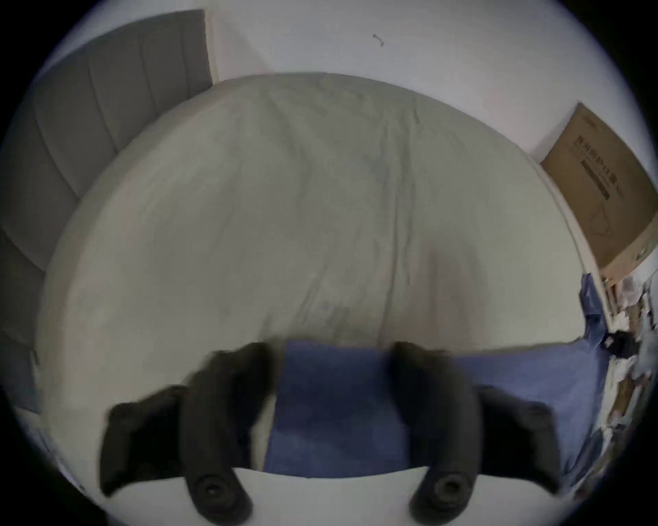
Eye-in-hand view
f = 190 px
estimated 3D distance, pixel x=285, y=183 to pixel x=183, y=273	107 mm
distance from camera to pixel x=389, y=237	134 mm
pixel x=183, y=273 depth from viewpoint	111 mm
